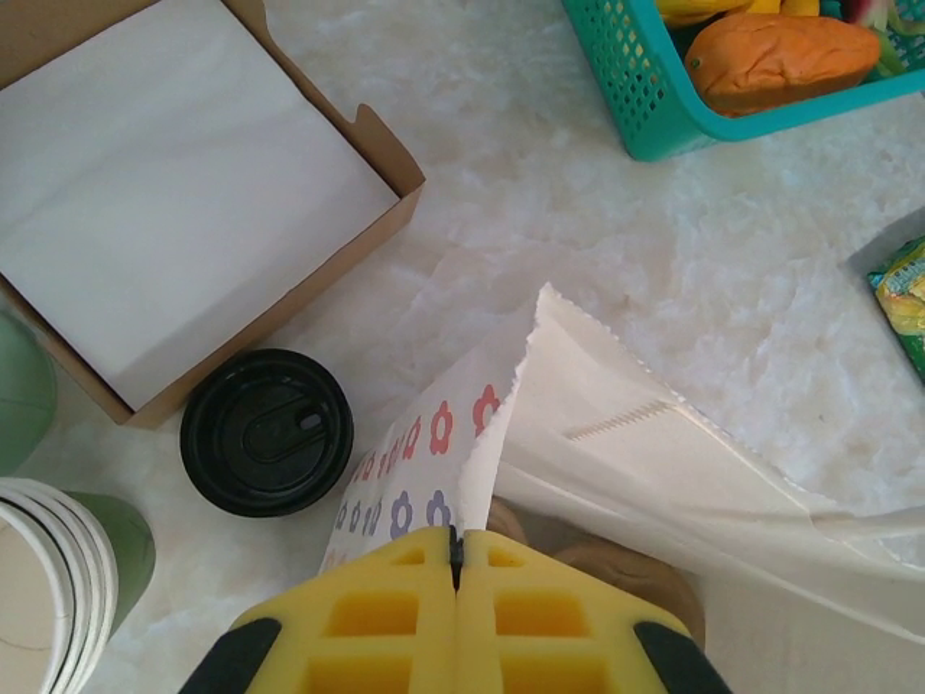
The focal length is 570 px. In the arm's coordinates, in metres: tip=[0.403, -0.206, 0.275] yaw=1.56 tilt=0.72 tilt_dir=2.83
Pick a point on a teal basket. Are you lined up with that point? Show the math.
Teal basket: pixel (622, 73)
Where the gripper would land, going straight down: (346, 505)
Offset right in the image ≈ 0.170 m
Offset up in the image ≈ 0.288 m
Image right, in the arm's axes = (cos(yaw), sin(yaw)) = (cos(1.56), sin(1.56)) = (0.011, 1.000)
Image up, in the arm's axes = (-sin(yaw), cos(yaw)) = (-1.000, 0.011)
Move = offset right * image right + offset up * image up = 0.170 * (0.011, 1.000) + 0.288 * (-1.000, 0.011) = (-0.286, 0.173) m
Goal = tip + move = (0.403, -0.206) + (-0.286, 0.173) = (0.117, -0.033) m
Distance to move = sqrt((-0.286)^2 + 0.173^2) = 0.334 m
Lined up (within 0.02 m)? 0.334 >= 0.02, so no
